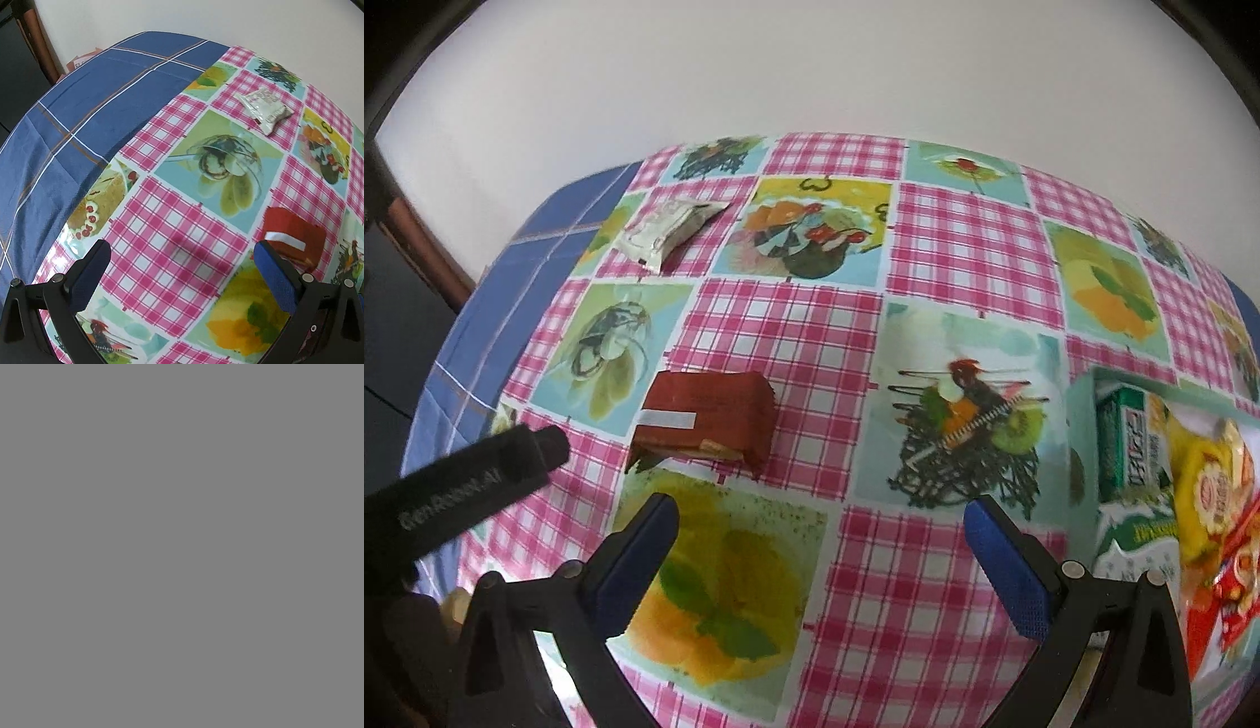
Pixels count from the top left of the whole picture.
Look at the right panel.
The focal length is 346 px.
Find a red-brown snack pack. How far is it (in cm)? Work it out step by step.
Location: (708, 418)
Edges: (700, 459), (706, 371)
Size in pixels = √((706 − 700)² + (459 − 371)²) = 88 px
True size ≈ 4.2 cm
Depth = focal length × true size / size in pixels = 346 × 4.2 / 88 = 16.5 cm
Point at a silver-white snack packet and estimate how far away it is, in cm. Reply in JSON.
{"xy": [667, 227], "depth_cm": 22.7}
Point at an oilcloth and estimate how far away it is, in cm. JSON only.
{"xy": [924, 588], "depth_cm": 13.5}
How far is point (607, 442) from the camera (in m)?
0.180
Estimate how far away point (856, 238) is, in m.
0.223
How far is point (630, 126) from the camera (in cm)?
30.2
